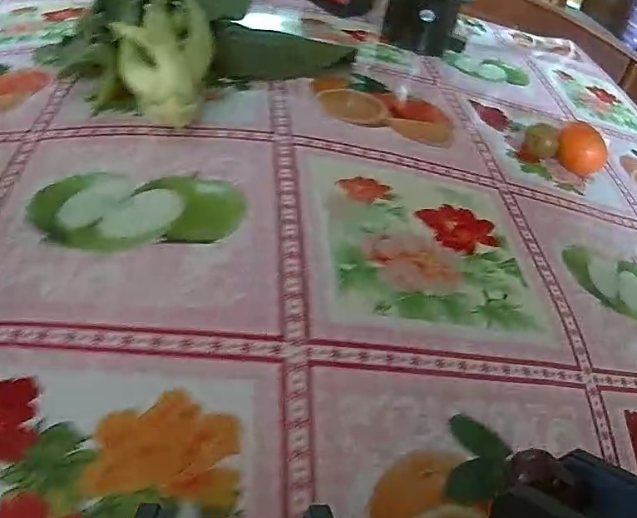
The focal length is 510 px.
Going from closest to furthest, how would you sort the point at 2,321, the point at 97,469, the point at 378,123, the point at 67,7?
the point at 97,469 → the point at 2,321 → the point at 378,123 → the point at 67,7

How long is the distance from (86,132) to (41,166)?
0.105ft

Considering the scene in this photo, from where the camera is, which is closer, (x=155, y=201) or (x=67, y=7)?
(x=155, y=201)

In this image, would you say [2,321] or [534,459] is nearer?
[534,459]

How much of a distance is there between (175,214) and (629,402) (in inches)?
7.88

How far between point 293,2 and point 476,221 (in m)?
0.305

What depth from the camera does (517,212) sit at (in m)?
0.258

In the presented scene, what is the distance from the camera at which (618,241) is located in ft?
0.892

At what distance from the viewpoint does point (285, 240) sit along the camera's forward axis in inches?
7.65

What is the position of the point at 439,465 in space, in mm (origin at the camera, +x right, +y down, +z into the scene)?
(38, 60, 144)

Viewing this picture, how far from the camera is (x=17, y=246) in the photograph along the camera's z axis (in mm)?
168

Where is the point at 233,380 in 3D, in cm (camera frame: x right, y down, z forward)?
(-2.5, 3.6, 14.8)

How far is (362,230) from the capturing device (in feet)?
0.688

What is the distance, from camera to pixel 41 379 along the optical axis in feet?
0.436

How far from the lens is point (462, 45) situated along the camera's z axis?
401 mm

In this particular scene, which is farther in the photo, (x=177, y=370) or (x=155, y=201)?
(x=155, y=201)

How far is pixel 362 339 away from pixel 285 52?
210 mm

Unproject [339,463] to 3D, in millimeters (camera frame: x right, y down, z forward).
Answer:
(7, 57, 136)

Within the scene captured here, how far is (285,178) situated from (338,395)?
106 mm

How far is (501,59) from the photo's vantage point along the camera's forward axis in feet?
1.434

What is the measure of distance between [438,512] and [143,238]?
13.7cm

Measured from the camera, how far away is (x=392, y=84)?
333 millimetres

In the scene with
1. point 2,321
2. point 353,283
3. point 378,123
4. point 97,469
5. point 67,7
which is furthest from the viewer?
point 67,7
